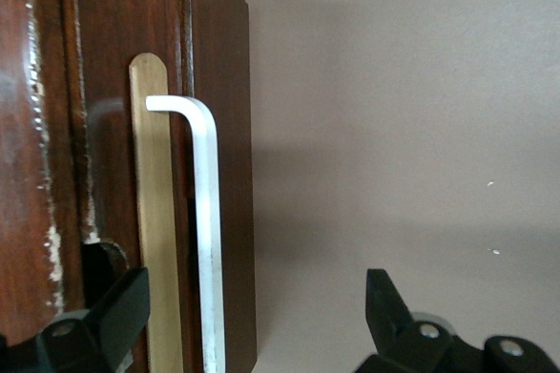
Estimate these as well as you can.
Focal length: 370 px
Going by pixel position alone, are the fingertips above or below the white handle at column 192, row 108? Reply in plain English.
In the 2D image, the fingertips are below the white handle at column 192, row 108.
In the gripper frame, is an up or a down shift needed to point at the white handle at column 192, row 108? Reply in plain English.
For pointing at the white handle at column 192, row 108, the required vertical shift in the gripper's frame is up.
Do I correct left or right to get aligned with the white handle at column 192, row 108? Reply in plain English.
With the gripper as reference, the white handle at column 192, row 108 sits to the left.
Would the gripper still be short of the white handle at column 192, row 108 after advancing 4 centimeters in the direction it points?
No.
